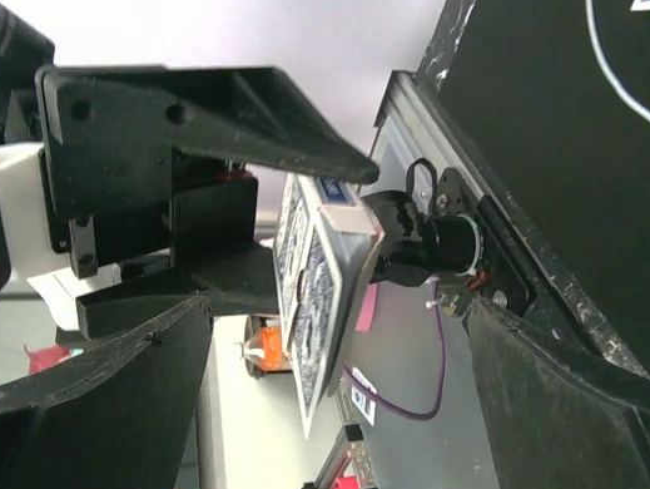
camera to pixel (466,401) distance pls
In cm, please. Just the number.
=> 54.1
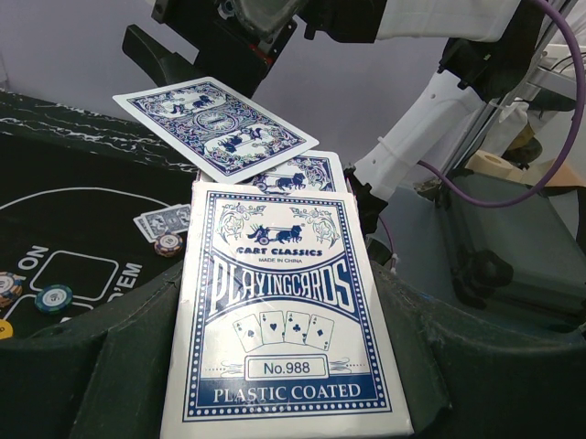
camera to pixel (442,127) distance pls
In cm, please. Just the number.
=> 47.2
